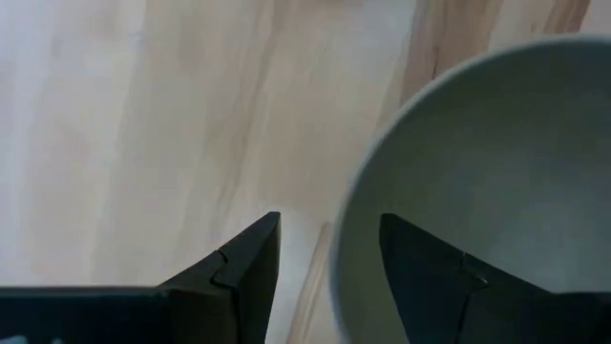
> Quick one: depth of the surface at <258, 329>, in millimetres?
79
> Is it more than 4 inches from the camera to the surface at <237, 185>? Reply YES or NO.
YES.
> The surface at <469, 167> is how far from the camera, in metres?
0.154
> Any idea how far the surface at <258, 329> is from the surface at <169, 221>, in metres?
0.117
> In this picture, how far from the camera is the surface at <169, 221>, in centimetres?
17.5
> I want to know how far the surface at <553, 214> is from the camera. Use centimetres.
16.2
